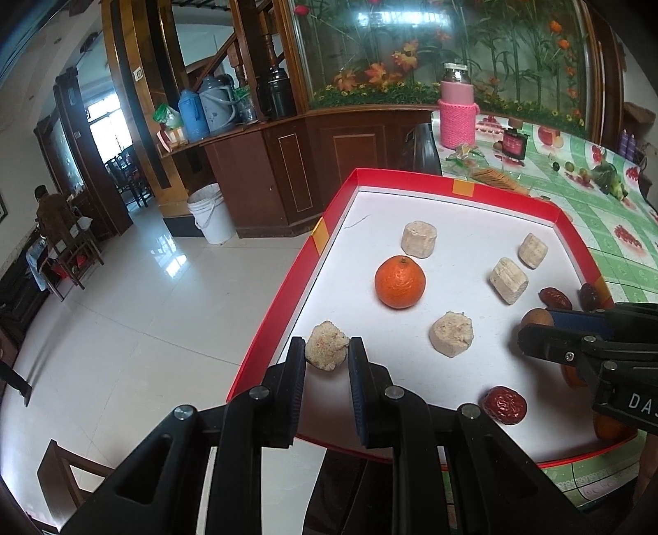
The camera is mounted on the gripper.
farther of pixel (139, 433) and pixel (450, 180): Pixel (139, 433)
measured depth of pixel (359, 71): 96.8 centimeters
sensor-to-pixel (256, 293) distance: 129.5 centimeters
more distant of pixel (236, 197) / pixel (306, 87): Pixel (236, 197)
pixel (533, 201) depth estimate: 20.7 centimeters
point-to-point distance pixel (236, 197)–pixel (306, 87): 79.0 centimeters
